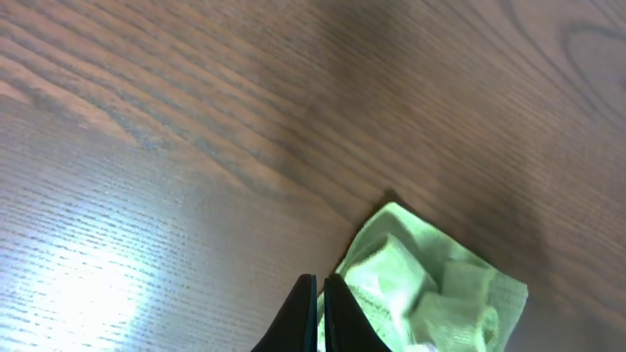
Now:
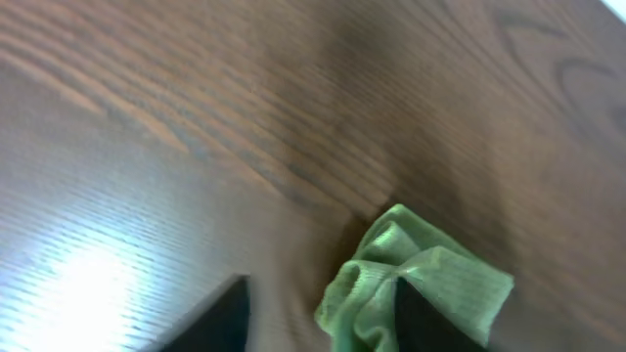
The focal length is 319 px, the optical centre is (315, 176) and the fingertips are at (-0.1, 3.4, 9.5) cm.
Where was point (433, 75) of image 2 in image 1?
[421, 46]
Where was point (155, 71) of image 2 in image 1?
[88, 50]
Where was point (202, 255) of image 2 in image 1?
[160, 260]
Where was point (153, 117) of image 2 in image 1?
[90, 104]
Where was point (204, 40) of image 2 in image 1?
[147, 10]
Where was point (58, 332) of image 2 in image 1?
out of view
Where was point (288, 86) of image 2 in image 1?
[251, 63]
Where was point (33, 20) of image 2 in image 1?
out of view
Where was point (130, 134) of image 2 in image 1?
[64, 124]
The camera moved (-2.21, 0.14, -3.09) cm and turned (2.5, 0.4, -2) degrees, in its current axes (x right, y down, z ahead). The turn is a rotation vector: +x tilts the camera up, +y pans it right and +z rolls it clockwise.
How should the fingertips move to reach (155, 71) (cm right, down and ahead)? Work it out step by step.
Same point in image 1: (88, 50)
Lens distortion: small
Without the rotation = (88, 50) rotated by (-2.5, -0.4, 2) degrees = (93, 58)
Disparity in x = 93 − 155 = -62 px
Pixels from centre = 93 − 315 = -222 px
Depth = (focal length × move right − pixels from centre × move ahead) / disparity = (319 × (-2.21) − (-222) × (-3.09)) / (-62) = (-704.99 − 685.98) / (-62) = -1390.97 / (-62) = 22.4 cm
Right of the camera ≈ -11.4 cm
Down from the camera ≈ -7.4 cm
Offset = (right, down, depth) − fingertips = (-11.4, -7.4, 22.4) − (-0.1, 3.4, 9.5) = (-11.3, -10.8, 12.9) cm
Between the fingers? no
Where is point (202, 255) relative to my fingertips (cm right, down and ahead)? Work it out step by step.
Same point in image 1: (160, 260)
Lens distortion: small
Without the rotation = (160, 260) rotated by (-2.5, -0.4, 2) degrees = (152, 270)
Disparity in x = 152 − 202 = -50 px
Pixels from centre = 152 − 315 = -163 px
Depth = (focal length × move right − pixels from centre × move ahead) / disparity = (319 × (-2.21) − (-163) × (-3.09)) / (-50) = (-704.99 − 503.67) / (-50) = -1208.66 / (-50) = 24.2 cm
Right of the camera = (x − centre x) × depth / focal length = (202 − 315) × 24.2 / 319 = -8.6 cm
Down from the camera = (y − centre y) × depth / focal length = (255 − 176) × 24.2 / 319 = 6.0 cm
Offset = (right, down, depth) − fingertips = (-8.6, 6.0, 24.2) − (-0.1, 3.4, 9.5) = (-8.5, 2.6, 14.7) cm
Between the fingers? no
